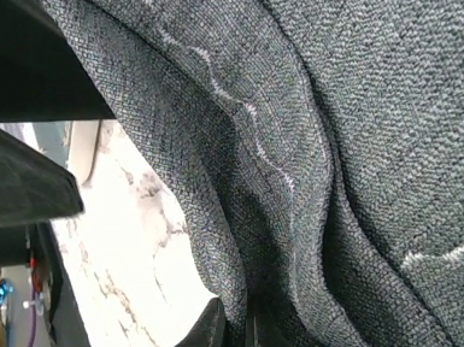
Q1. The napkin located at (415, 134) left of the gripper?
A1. no

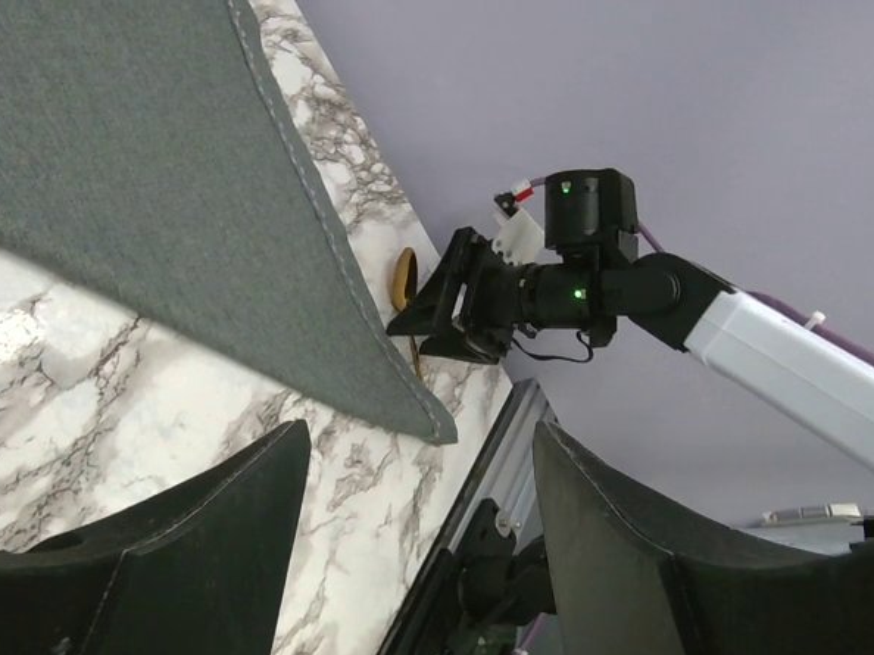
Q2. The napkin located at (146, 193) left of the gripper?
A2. yes

